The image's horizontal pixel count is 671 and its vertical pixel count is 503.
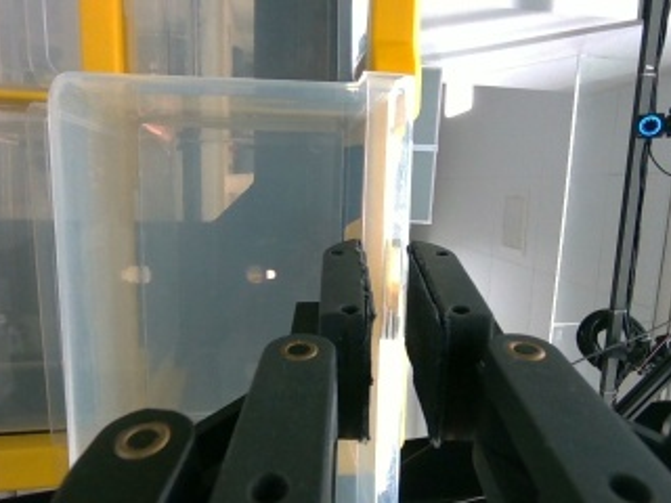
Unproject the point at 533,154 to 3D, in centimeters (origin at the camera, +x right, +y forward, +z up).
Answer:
(94.8, 214.9, 46.6)

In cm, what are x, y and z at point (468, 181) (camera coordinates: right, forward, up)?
(75.5, 256.2, 39.8)

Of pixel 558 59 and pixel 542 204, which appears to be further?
pixel 542 204

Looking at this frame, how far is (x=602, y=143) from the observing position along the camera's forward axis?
185.8cm

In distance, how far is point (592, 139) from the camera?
189.9 centimetres

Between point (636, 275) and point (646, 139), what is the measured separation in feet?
1.52

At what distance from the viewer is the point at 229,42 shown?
15.6 cm

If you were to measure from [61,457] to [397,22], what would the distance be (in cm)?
19.2

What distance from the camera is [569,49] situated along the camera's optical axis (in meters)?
1.74

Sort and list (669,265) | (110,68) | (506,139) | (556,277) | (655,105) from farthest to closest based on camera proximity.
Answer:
(506,139) > (556,277) > (669,265) > (655,105) > (110,68)

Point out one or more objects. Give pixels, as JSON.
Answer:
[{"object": "clear wall", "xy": [380, 208]}]

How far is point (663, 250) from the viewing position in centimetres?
176.9

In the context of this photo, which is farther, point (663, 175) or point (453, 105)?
point (453, 105)

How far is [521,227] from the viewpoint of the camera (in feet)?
7.42

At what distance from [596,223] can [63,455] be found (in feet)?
7.00

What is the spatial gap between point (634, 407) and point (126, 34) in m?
1.50

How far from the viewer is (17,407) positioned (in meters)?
0.17

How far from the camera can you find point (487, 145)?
2.40 m
